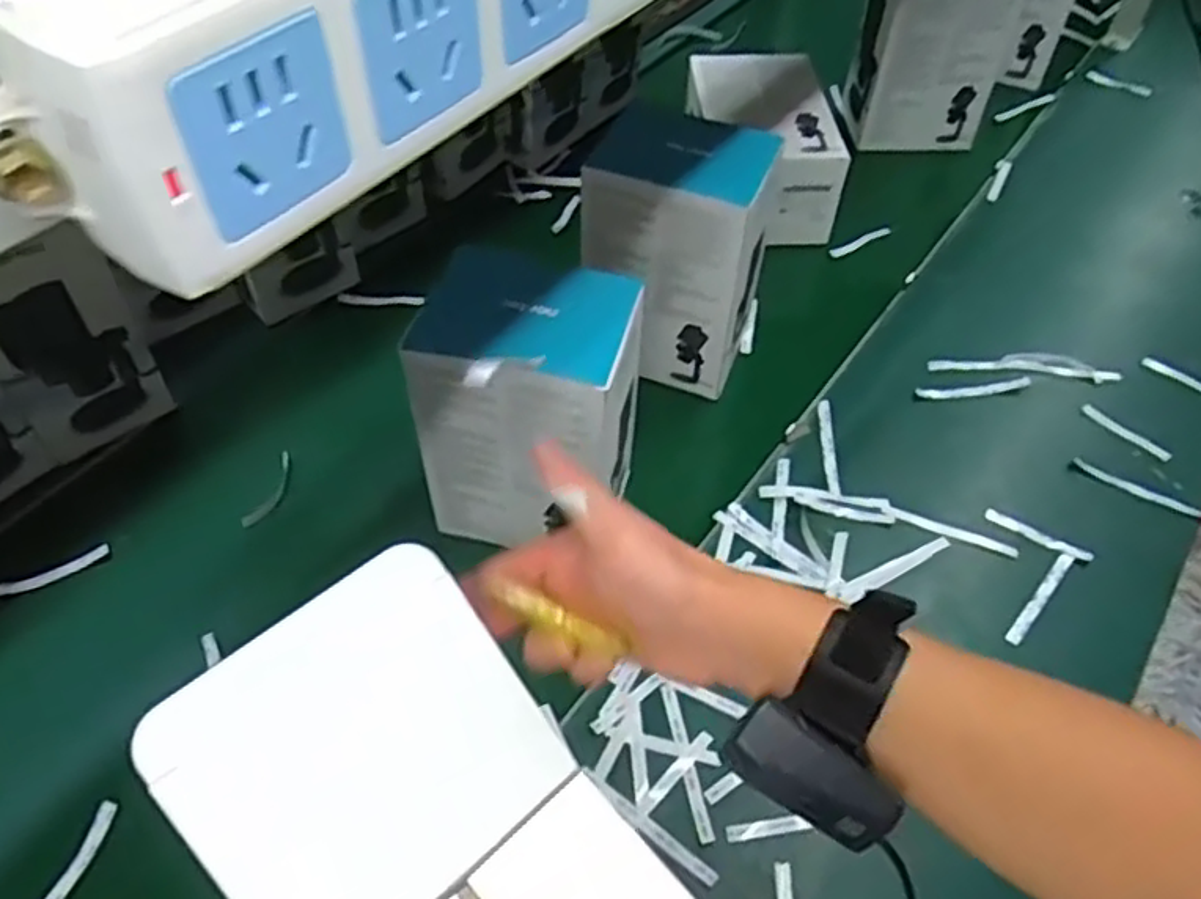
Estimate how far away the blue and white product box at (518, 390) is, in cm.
71.4
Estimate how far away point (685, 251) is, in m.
0.792
